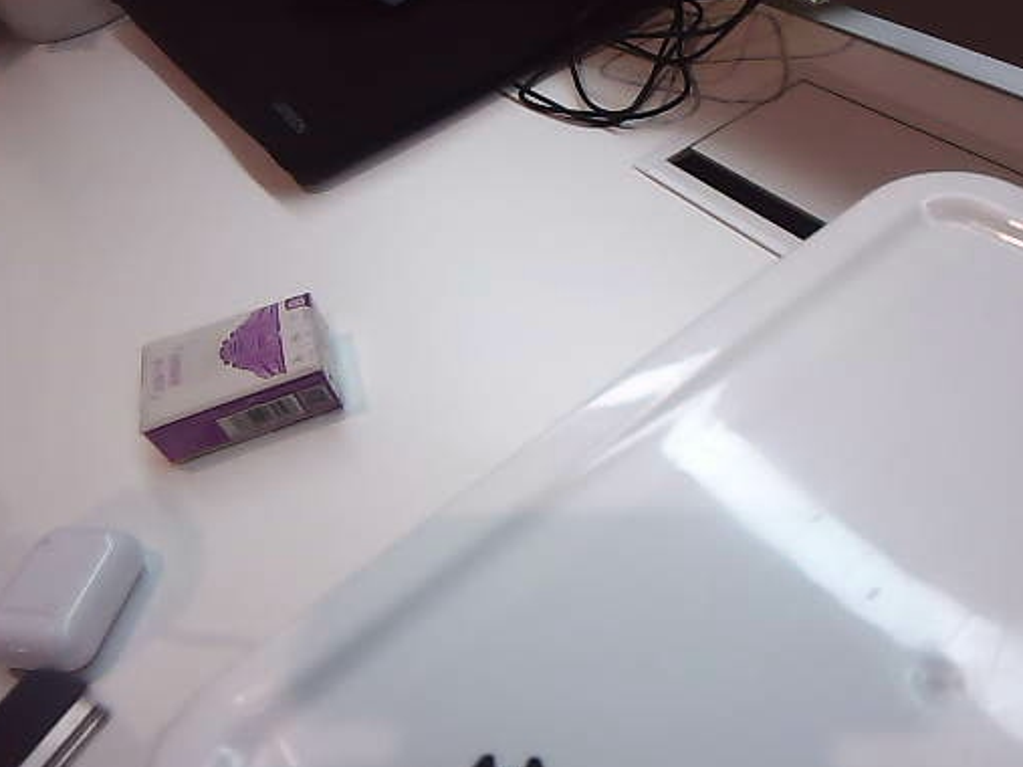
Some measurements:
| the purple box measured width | 5 centimetres |
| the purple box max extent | 8 centimetres |
